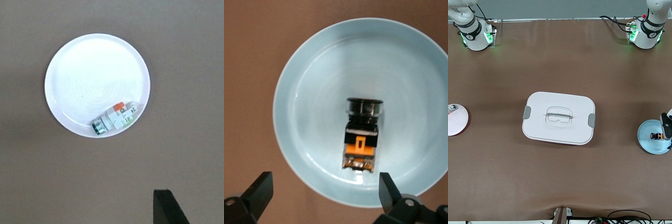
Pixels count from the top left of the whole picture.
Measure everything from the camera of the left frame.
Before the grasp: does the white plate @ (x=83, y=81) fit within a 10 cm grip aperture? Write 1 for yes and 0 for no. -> 0
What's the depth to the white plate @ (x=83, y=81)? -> approximately 60.2 cm
